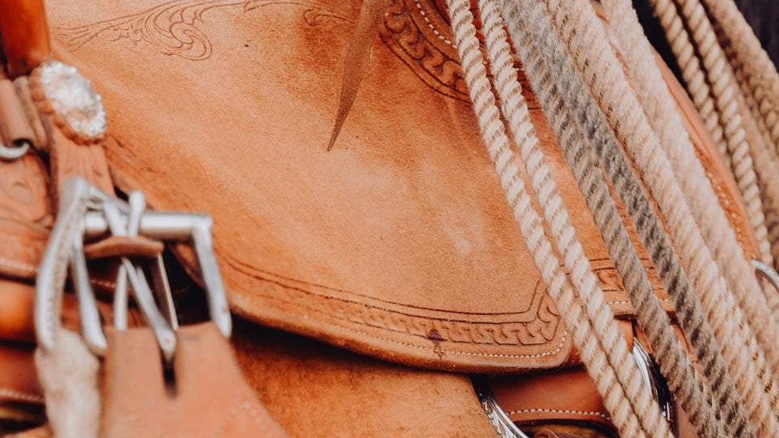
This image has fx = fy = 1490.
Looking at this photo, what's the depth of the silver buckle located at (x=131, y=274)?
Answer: Approximately 0.566 metres
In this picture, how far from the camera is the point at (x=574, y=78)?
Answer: Approximately 0.687 metres
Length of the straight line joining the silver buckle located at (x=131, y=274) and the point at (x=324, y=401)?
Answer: Approximately 0.111 metres
